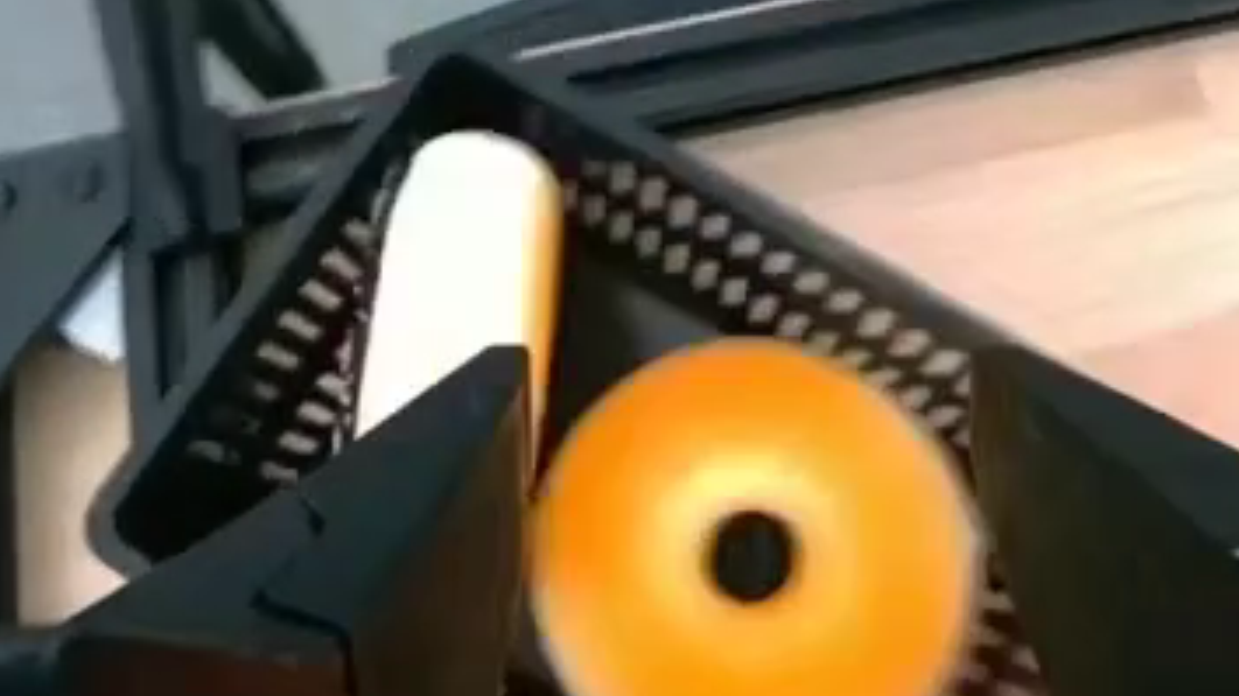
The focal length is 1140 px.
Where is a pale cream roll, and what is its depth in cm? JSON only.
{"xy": [460, 260], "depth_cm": 17.0}
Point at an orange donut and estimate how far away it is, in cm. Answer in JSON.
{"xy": [736, 561], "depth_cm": 19.9}
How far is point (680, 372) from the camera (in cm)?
21.5
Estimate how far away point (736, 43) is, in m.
0.249
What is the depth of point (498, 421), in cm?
8.8
